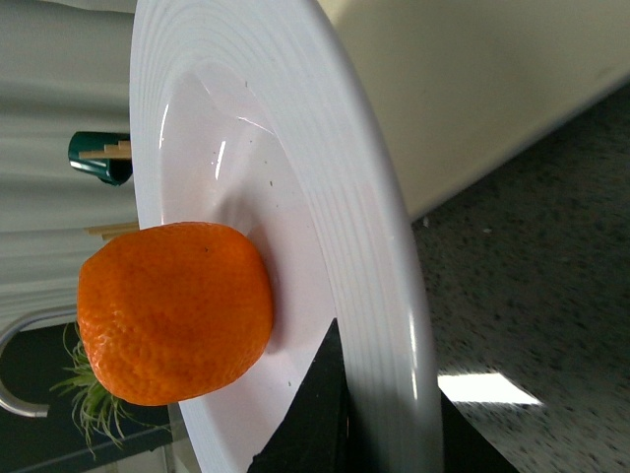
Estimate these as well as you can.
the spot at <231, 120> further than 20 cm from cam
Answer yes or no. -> no
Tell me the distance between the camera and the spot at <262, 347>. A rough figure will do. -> 16 cm
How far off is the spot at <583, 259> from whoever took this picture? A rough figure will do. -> 13 cm
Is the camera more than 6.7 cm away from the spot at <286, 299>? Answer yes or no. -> yes
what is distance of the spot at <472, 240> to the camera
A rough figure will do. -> 16 cm
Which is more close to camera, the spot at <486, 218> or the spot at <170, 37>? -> the spot at <170, 37>
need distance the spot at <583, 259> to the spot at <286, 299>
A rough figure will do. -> 10 cm
